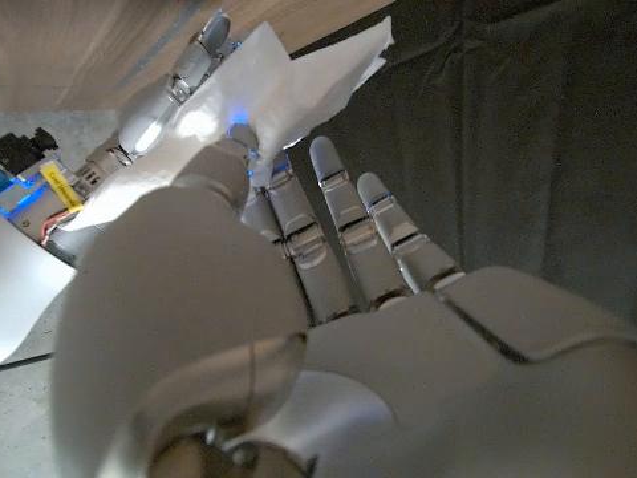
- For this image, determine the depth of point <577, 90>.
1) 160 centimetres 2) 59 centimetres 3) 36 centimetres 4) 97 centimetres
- 3
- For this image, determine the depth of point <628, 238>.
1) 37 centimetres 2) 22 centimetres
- 1
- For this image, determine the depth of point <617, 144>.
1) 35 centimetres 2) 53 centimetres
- 1
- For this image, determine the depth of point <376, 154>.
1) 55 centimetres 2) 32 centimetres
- 1
